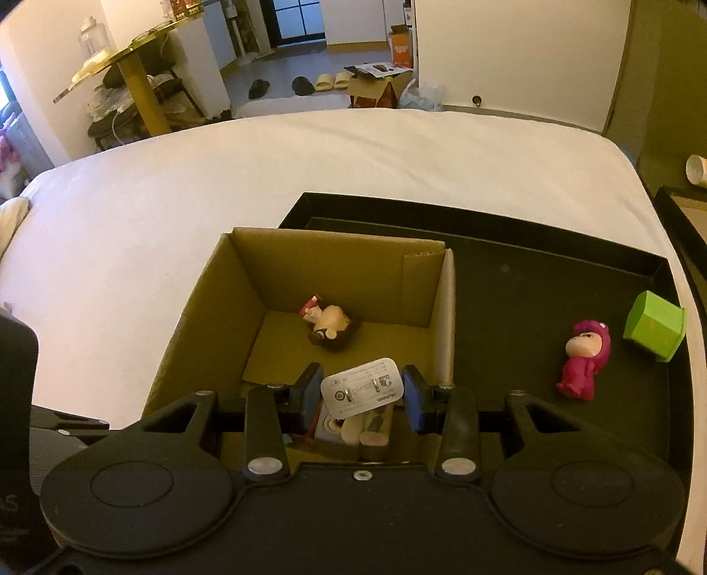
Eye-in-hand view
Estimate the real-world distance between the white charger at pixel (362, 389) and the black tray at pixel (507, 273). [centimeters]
19.8 centimeters
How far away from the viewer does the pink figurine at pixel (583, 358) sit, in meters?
0.192 meters
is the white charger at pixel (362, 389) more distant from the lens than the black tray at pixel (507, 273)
no
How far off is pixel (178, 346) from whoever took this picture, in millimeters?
161 millimeters
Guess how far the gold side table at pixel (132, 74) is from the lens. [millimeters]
618 millimeters
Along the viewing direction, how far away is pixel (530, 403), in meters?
0.077 meters
